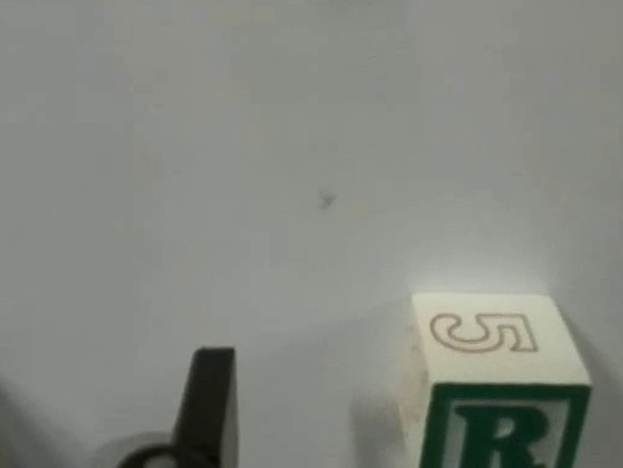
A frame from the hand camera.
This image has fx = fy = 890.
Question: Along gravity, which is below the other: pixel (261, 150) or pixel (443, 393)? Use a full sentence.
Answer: The one that's lower is pixel (261, 150).

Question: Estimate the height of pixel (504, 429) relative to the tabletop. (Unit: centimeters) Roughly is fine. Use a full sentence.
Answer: Measured up from the tabletop, pixel (504, 429) is at 3 centimeters.

